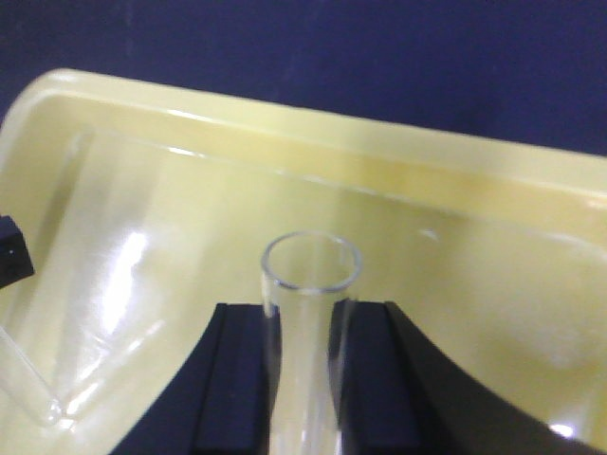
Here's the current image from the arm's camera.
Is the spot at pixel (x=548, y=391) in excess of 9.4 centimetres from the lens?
yes
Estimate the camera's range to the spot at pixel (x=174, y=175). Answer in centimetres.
It's about 25.6 centimetres away.
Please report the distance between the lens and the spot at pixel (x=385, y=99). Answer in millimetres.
The depth is 220 millimetres.
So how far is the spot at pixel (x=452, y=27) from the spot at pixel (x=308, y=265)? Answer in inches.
The distance is about 6.0 inches.
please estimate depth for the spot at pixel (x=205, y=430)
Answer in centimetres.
I'd estimate 7.0 centimetres.
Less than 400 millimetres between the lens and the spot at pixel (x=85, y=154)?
yes
